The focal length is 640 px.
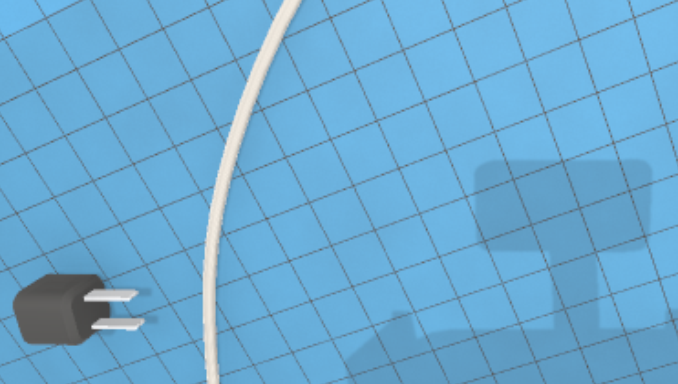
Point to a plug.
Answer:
(68,309)

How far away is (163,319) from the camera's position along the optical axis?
11.30 inches

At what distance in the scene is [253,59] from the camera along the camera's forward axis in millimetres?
240

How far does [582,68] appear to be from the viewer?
0.207 m

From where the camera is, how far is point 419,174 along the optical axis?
0.235 m

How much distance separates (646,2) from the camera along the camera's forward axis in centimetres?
19.5

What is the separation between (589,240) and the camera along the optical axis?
0.224 metres
